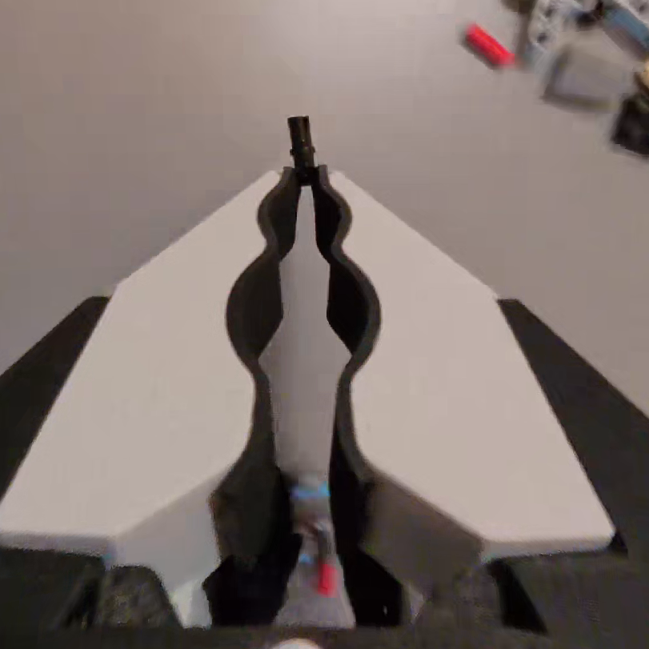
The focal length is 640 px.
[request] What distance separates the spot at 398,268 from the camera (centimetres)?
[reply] 10.1
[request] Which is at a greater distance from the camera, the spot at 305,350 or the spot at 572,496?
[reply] spot at 305,350
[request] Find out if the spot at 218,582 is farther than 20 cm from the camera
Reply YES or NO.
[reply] NO.
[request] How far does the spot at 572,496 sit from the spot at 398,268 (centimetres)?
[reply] 4.2
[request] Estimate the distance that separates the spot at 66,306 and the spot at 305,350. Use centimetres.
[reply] 6.2
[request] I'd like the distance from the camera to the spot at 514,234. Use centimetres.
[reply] 18.6
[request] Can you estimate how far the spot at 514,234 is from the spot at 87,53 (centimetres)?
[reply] 12.7
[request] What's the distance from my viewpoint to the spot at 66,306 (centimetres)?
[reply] 16.0
